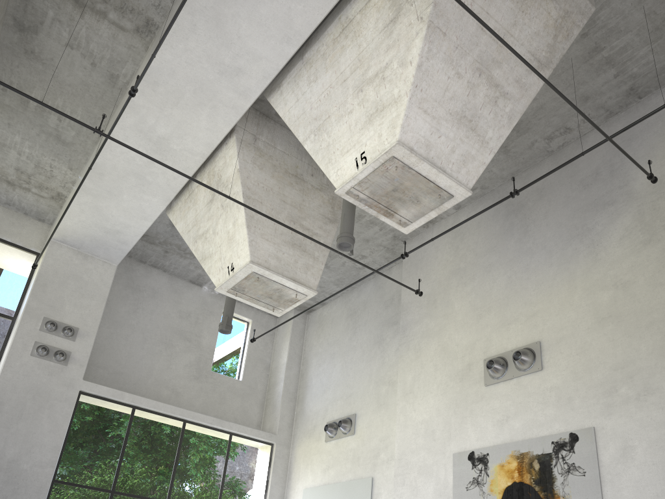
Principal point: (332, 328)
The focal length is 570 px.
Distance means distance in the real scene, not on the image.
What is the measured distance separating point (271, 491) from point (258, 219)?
278 inches

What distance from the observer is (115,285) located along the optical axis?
13.2m

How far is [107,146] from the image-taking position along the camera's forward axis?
30.1 feet

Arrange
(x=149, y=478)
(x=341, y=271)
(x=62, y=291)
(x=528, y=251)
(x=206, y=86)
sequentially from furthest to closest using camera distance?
(x=149, y=478) → (x=341, y=271) → (x=62, y=291) → (x=528, y=251) → (x=206, y=86)

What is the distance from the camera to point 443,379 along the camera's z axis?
9.72 meters

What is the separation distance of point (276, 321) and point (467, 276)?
6.86 metres

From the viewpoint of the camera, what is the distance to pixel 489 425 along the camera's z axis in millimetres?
8583

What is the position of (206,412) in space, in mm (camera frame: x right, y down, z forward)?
(-3004, 1998, 13568)

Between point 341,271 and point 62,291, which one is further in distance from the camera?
point 341,271

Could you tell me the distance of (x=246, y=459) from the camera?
4020 cm

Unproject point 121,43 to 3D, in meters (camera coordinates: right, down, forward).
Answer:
(-3.08, -4.15, 8.31)

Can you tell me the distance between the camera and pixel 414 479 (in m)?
9.47

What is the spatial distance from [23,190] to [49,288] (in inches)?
82.9

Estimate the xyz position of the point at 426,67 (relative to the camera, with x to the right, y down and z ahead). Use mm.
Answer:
(982, -2719, 5931)

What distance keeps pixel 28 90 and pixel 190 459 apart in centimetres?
2522

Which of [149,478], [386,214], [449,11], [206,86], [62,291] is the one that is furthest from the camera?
[149,478]

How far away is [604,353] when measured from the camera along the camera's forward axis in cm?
747

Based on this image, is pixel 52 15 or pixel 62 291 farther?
pixel 62 291

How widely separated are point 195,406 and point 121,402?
6.89ft

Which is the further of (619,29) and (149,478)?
(149,478)

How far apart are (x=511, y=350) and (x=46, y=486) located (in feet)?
27.8

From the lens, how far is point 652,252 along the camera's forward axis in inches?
291

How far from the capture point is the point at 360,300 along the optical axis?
13.5 m
